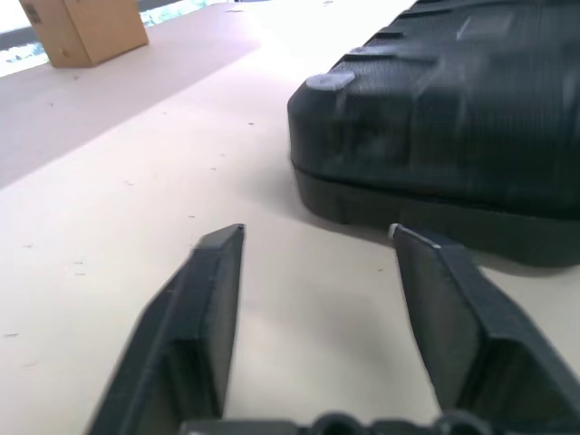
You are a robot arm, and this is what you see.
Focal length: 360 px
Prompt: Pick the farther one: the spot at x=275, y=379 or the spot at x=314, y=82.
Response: The spot at x=314, y=82.

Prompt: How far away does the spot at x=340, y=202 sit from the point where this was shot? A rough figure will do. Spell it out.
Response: One hundred fifty-eight millimetres.

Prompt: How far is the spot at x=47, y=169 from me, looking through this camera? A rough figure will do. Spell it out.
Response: Two hundred forty-nine millimetres.

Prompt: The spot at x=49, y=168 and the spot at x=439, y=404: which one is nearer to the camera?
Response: The spot at x=439, y=404.

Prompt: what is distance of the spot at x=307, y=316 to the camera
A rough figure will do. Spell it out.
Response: One hundred twenty-three millimetres.

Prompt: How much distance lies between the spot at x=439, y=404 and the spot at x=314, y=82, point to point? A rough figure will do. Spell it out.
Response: One hundred twenty-seven millimetres.

